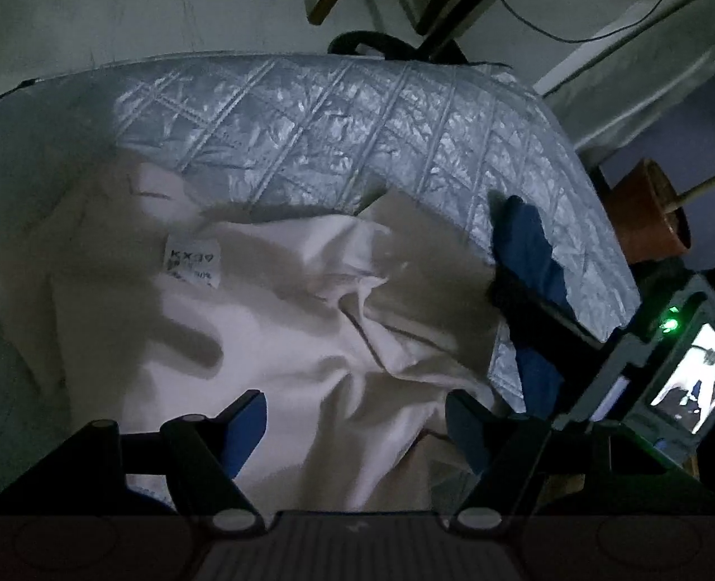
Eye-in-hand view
- How far from the camera would you say point (333, 380) is?
- Roughly 0.220 m.
- is point (195, 270) further away than 0.41 m from cam
(Y/N)
- N
- How far is point (45, 230) from me, looking through this camera?
- 0.173 m or so.
